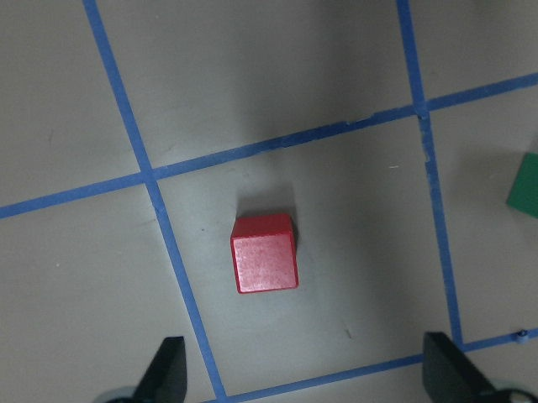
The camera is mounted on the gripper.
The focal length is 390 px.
If a divider were set up midway between the red block seen at (x=262, y=241) and the green block seen at (x=524, y=195), which compartment would the red block seen at (x=262, y=241) end up in, from the camera's view: right or left? left
If you average the pixel positions of the green block seen at (x=524, y=195) and the red block seen at (x=262, y=241), is the result to the left or right of the green block seen at (x=524, y=195)? left
